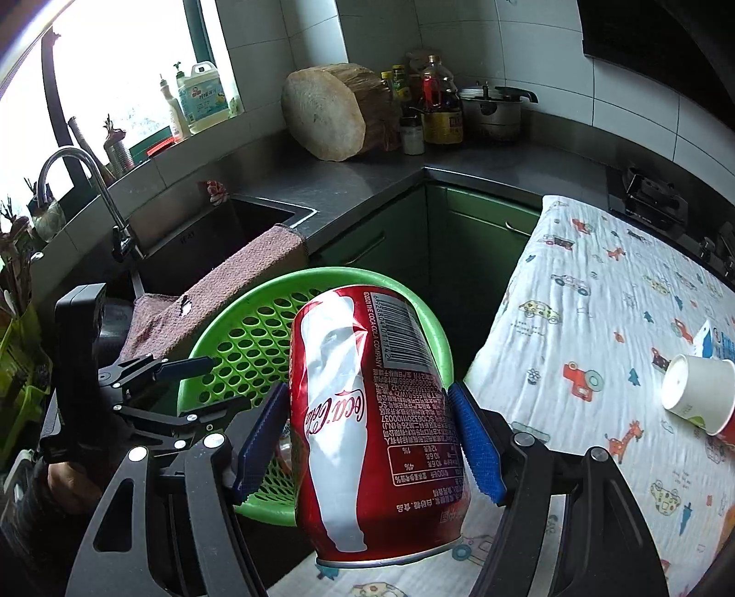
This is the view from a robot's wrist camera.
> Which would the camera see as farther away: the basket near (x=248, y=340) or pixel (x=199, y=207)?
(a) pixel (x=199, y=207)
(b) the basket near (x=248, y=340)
(a) pixel (x=199, y=207)
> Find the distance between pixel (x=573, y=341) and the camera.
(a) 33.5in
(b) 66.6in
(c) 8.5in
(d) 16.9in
(c) 8.5in
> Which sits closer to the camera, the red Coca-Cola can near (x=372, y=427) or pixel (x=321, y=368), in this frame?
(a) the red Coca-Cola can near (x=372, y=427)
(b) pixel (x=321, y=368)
(a) the red Coca-Cola can near (x=372, y=427)
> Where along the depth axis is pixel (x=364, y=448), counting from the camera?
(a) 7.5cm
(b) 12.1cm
(a) 7.5cm
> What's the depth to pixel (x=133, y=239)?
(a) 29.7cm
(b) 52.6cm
(b) 52.6cm
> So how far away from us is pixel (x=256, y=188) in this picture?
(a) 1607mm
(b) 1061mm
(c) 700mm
(c) 700mm
